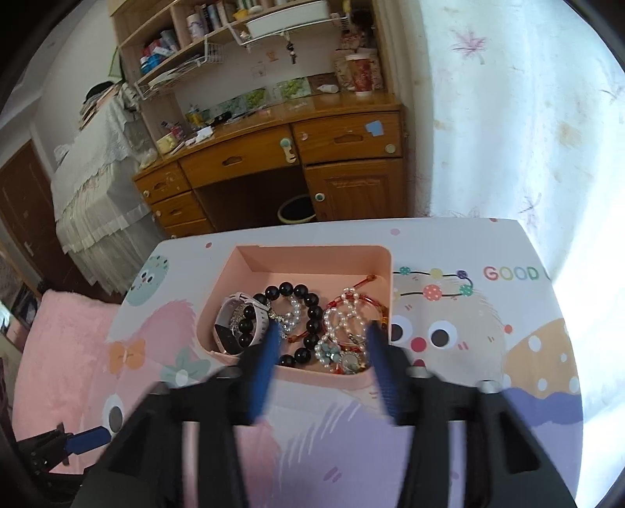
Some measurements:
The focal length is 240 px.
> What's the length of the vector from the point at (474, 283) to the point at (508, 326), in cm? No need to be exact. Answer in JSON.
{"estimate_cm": 6}
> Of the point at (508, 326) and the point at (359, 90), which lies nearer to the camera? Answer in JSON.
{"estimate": "point at (508, 326)"}
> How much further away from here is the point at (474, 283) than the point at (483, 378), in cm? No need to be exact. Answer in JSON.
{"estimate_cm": 6}
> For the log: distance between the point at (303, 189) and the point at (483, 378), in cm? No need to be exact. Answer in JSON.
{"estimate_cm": 126}
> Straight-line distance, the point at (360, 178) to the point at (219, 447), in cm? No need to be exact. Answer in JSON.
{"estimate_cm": 82}
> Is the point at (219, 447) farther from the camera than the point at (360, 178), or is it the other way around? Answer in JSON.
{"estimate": "point at (360, 178)"}
